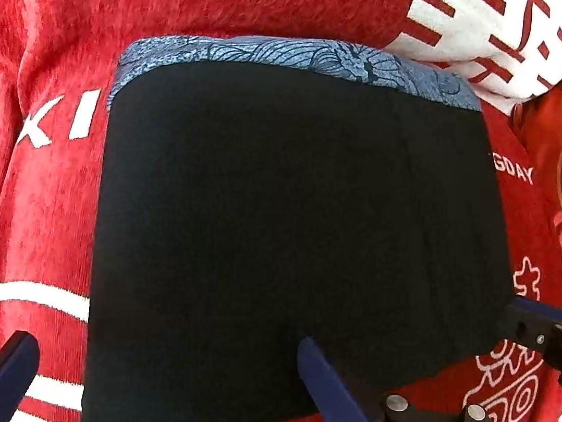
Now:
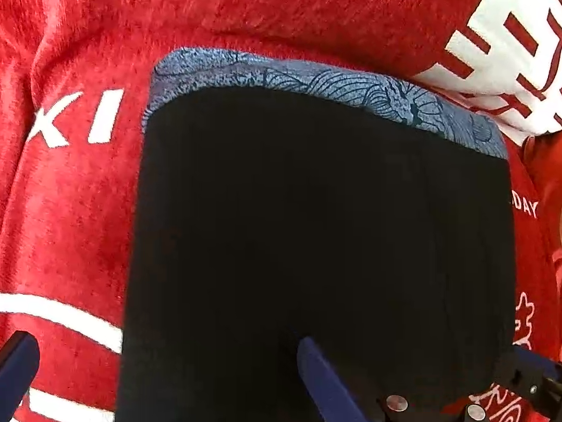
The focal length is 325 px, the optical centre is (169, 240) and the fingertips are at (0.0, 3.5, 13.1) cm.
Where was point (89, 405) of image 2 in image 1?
[73, 382]
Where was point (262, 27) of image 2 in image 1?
[223, 19]
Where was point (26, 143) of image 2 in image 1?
[15, 146]
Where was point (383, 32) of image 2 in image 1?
[340, 7]
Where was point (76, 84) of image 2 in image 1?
[58, 90]
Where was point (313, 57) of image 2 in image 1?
[269, 36]
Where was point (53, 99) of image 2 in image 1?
[38, 105]
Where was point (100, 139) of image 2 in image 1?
[79, 135]
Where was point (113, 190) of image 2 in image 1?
[90, 178]
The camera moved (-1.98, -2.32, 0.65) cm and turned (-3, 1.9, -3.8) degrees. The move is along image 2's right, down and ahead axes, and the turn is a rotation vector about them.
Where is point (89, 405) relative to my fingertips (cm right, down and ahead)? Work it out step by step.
Match in image 1: (73, 382)
Lens distortion: too large to triangulate
Estimated depth: about 15.4 cm
Right of the camera: about -4.2 cm
Down from the camera: about 8.8 cm
From the fingertips = (right, down, depth) - fingertips = (-4.2, 8.8, 15.4) - (0.0, 3.5, 13.1) = (-4.2, 5.3, 2.3) cm
Between the fingers? no
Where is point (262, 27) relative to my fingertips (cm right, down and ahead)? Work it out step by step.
Match in image 1: (223, 19)
Lens distortion: too large to triangulate
Estimated depth: about 18.8 cm
Right of the camera: about 6.6 cm
Down from the camera: about -15.1 cm
From the fingertips = (right, down, depth) - fingertips = (6.6, -15.1, 18.8) - (0.0, 3.5, 13.1) = (6.6, -18.6, 5.7) cm
Between the fingers? no
